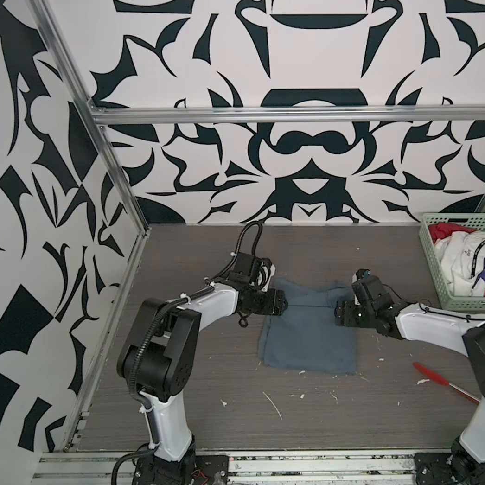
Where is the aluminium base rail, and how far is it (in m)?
(54, 475), 0.766 m
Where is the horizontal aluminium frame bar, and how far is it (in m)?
(101, 115), 0.946 m
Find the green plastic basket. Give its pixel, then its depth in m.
(480, 247), 1.052 m
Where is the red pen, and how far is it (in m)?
(419, 366), 0.889 m
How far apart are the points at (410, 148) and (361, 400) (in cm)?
73.1
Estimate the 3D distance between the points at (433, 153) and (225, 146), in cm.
63.0
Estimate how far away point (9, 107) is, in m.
0.71
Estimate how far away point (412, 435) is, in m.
0.81
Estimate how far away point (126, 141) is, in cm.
104.2
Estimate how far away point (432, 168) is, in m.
1.12
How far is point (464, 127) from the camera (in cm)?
100.7
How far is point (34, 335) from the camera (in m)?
0.77
